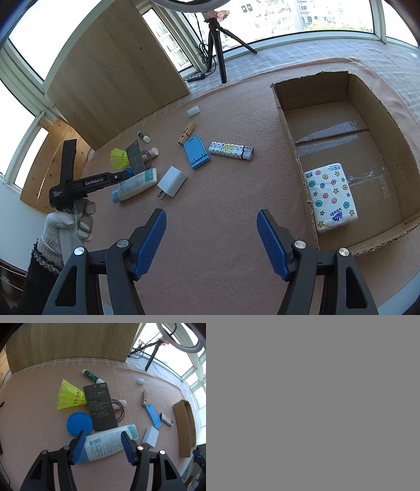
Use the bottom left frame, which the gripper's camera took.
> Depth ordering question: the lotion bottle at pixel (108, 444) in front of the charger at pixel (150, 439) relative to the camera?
Yes
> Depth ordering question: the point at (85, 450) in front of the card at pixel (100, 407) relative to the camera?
Yes
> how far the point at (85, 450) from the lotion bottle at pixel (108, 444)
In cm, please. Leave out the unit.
3.9
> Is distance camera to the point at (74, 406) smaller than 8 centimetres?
No
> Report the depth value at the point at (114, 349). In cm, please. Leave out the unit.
22.6
